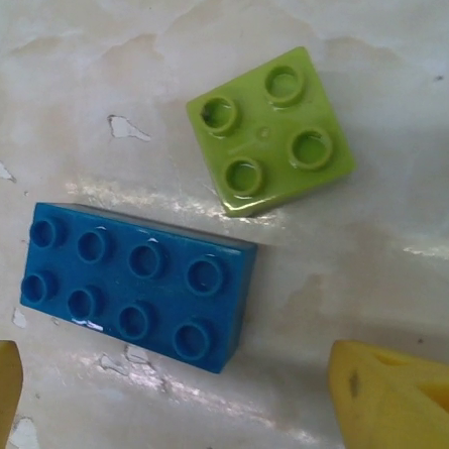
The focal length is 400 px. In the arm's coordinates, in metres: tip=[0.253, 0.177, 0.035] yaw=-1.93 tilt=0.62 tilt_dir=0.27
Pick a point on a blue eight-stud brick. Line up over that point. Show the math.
Blue eight-stud brick: at (140, 298)
Where the gripper would land: (182, 355)
Gap right in the image ≈ -0.013 m
Gap up in the image ≈ 0.013 m
Image right, in the arm's axes = (cos(yaw), sin(yaw)) = (cos(-1.93), sin(-1.93)) = (-0.352, -0.936)
Image up, in the arm's axes = (-sin(yaw), cos(yaw)) = (0.936, -0.352)
Move = gap right * image right + gap up * image up = -0.013 * (-0.352, -0.936) + 0.013 * (0.936, -0.352) = (0.017, 0.008) m
New position = tip + move = (0.253, 0.177) + (0.017, 0.008) = (0.270, 0.185) m
Length of the move = sqrt(0.017^2 + 0.008^2) = 0.019 m
Lined up before moving (within 0.02 m)? 0.019 < 0.02, so yes
